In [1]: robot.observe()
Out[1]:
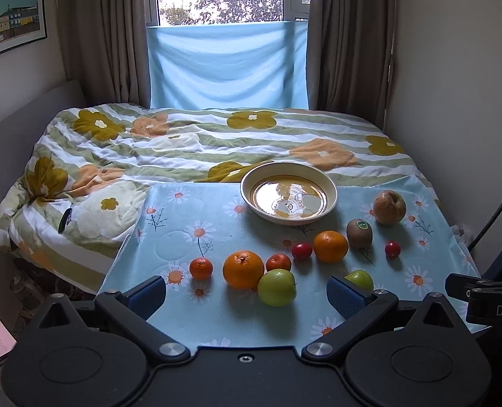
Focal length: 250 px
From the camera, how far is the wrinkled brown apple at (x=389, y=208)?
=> approximately 42.5 centimeters
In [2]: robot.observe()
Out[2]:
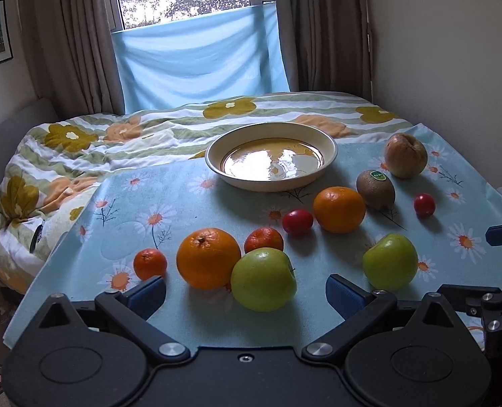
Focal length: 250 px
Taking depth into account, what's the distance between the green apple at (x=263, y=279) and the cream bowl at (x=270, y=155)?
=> approximately 26.1 centimeters
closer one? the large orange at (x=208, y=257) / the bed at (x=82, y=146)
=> the large orange
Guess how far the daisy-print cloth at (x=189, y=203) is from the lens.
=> approximately 33.6 centimeters
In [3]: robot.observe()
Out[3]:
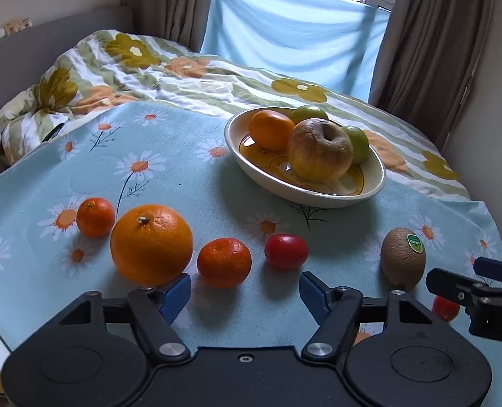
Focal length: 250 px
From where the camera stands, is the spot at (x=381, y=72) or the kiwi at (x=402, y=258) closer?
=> the kiwi at (x=402, y=258)
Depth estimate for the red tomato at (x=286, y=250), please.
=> approximately 18.5 centimeters
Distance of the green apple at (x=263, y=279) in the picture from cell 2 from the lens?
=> approximately 18.2 centimeters
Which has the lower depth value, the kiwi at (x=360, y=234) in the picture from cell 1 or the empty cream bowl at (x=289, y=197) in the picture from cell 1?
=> the kiwi
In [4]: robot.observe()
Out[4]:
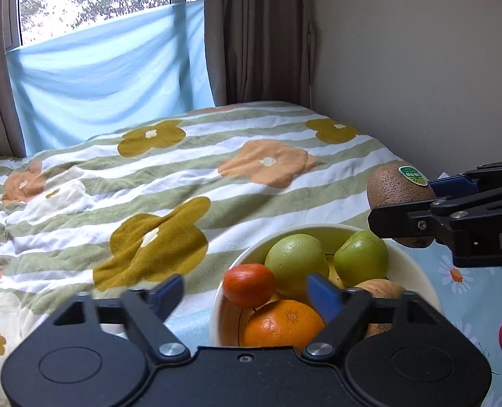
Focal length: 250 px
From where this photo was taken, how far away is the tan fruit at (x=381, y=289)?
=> approximately 14.0 centimeters
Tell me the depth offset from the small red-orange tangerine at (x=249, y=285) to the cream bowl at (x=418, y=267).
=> approximately 2.6 centimeters
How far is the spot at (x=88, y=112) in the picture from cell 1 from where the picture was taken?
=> approximately 113.4 centimeters
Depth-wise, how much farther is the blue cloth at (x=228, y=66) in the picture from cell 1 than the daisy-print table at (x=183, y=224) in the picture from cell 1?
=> approximately 105.8 centimeters
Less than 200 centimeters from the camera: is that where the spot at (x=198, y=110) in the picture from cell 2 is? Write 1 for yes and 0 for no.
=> 1
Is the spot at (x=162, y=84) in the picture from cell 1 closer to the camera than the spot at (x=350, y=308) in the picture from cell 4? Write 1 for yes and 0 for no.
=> 0
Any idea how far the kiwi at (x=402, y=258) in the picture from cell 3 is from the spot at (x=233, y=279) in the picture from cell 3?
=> approximately 14.6 centimeters
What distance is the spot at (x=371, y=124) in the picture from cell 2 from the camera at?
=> approximately 90.7 centimeters
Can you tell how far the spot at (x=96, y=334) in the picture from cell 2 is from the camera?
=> approximately 5.7 centimeters
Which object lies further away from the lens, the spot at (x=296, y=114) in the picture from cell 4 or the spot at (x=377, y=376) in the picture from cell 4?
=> the spot at (x=296, y=114) in the picture from cell 4
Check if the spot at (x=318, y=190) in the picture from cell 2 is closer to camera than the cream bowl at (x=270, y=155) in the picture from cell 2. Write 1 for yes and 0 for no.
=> 1
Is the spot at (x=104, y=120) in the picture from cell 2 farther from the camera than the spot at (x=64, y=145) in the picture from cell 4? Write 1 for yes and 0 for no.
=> 1
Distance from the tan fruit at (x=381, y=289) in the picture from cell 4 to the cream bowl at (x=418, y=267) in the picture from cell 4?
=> approximately 9.2 centimeters
